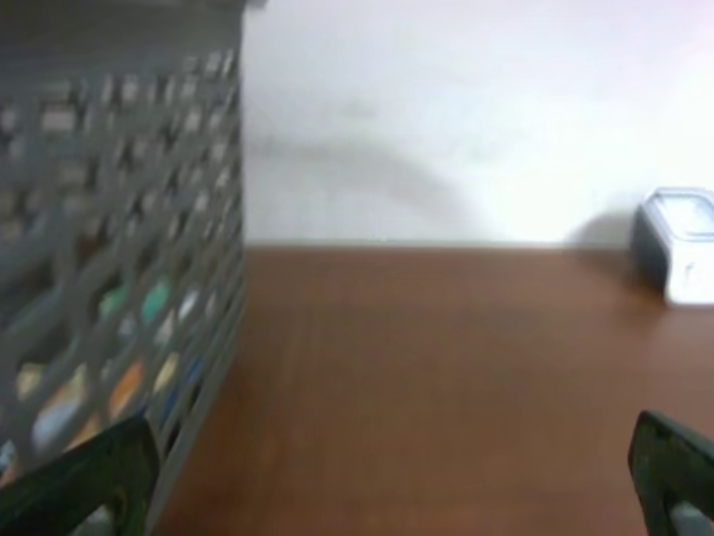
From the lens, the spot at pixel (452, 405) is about 0.364 m away.
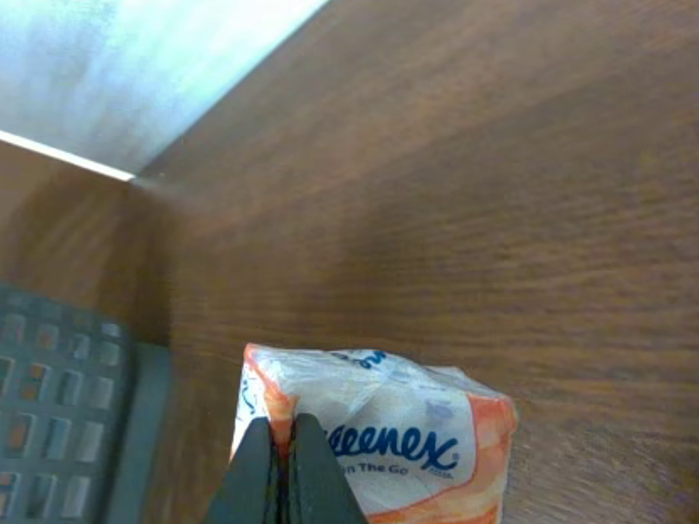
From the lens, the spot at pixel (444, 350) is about 0.197 m away.
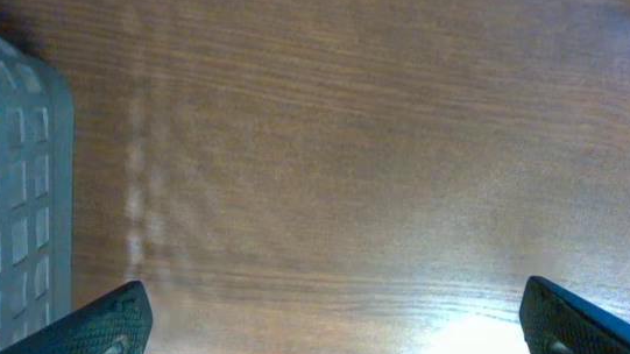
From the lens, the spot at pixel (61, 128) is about 0.285 m away.
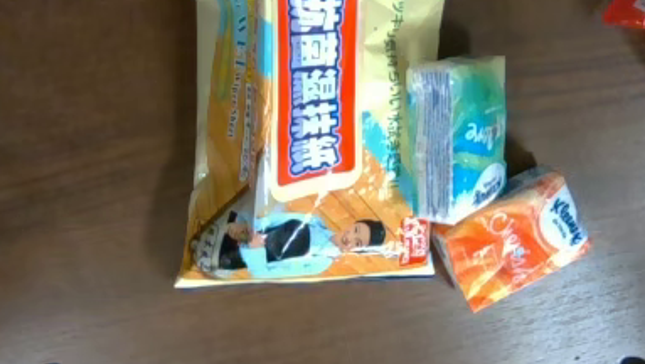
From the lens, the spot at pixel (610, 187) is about 0.313 m away.
